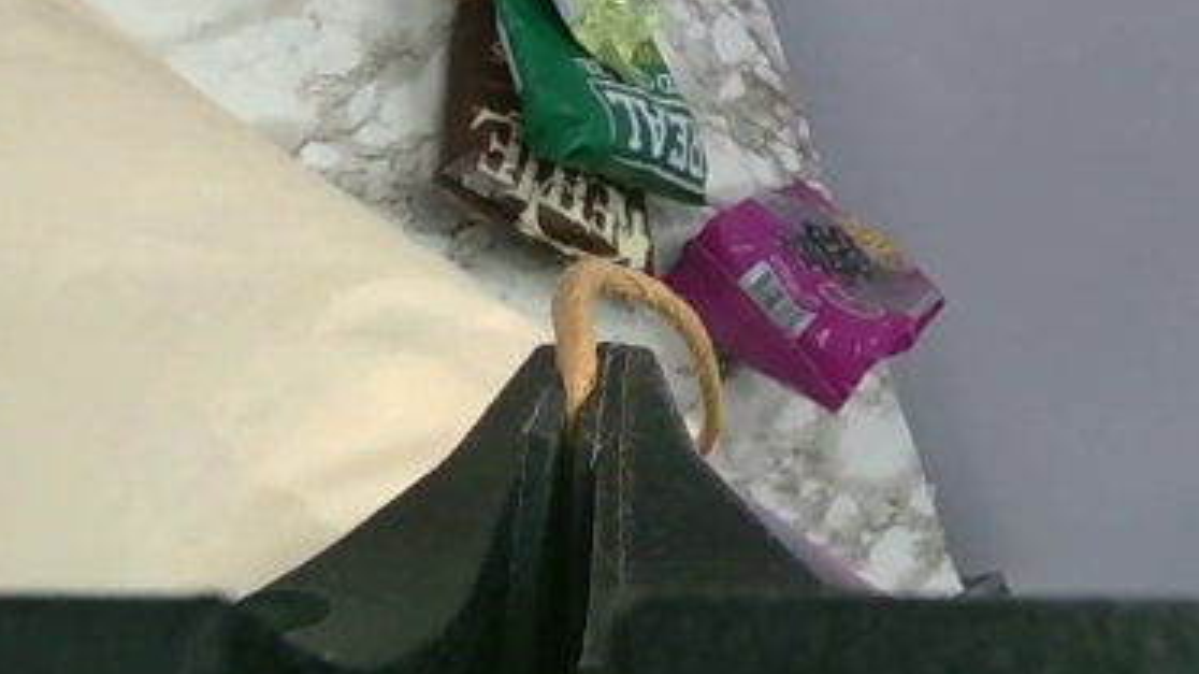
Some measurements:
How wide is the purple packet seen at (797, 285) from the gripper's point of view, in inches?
The span of the purple packet seen at (797, 285) from edge to edge is 4.8 in.
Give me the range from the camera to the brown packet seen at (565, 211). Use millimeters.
In this image, the depth of the brown packet seen at (565, 211) is roughly 668 mm.
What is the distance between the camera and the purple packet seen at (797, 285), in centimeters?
From the lens, the purple packet seen at (797, 285) is about 72.4 cm away.
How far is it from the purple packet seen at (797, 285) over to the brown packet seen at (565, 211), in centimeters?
A straight line from the purple packet seen at (797, 285) to the brown packet seen at (565, 211) would be 14.7 cm long.
